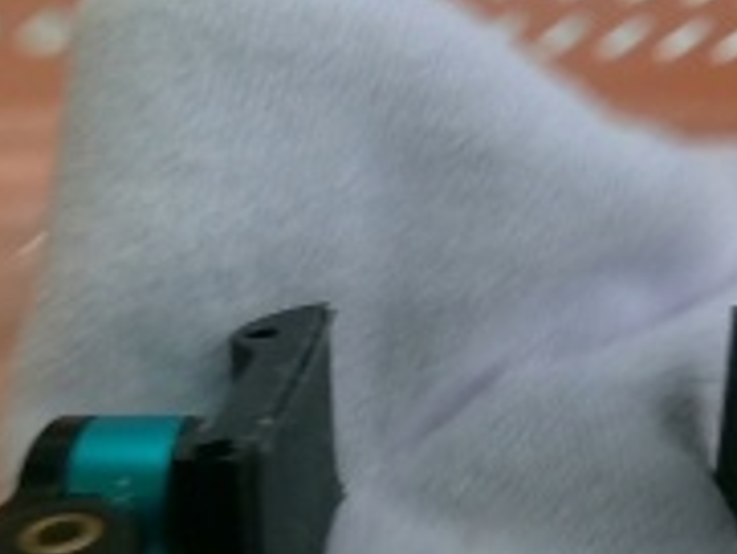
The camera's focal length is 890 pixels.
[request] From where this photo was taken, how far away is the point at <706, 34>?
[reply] Looks like 21.0 cm.
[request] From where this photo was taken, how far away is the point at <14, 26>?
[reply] Looks like 20.1 cm.
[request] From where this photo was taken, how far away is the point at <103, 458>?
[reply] Looks like 7.6 cm.
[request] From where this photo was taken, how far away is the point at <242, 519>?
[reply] Looks like 7.1 cm.
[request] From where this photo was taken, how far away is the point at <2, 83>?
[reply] Looks like 20.9 cm.
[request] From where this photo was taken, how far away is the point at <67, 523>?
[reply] Looks like 6.9 cm.
